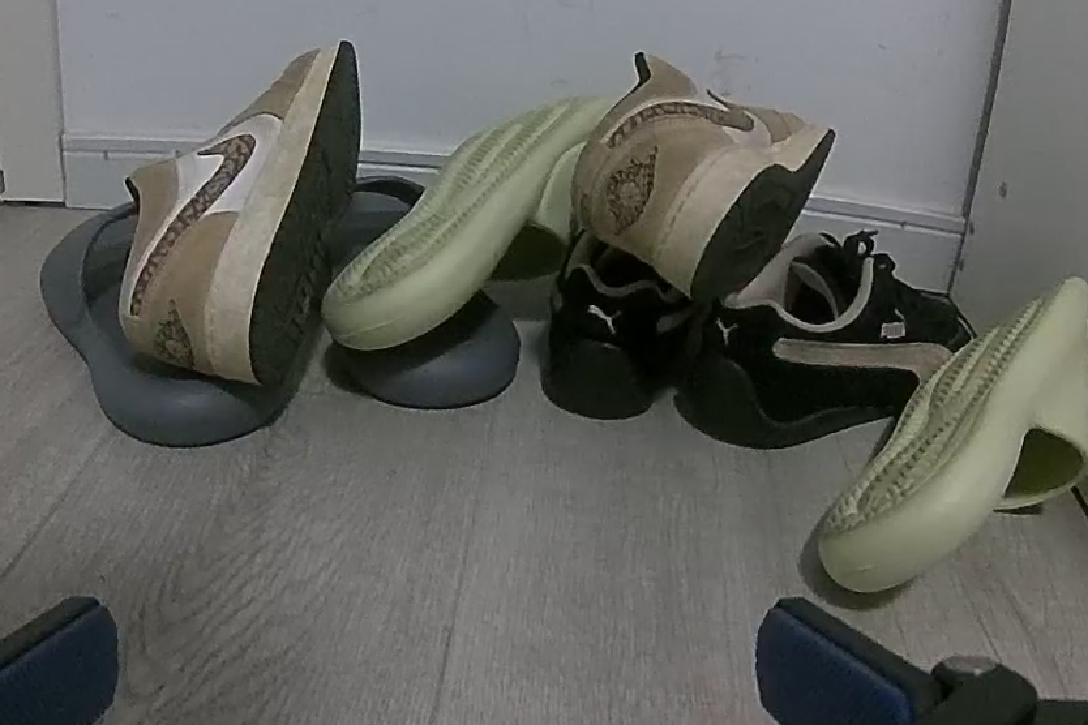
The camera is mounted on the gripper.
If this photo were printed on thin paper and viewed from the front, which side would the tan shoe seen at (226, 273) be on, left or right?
left
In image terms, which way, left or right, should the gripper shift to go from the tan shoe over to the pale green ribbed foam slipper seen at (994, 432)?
right
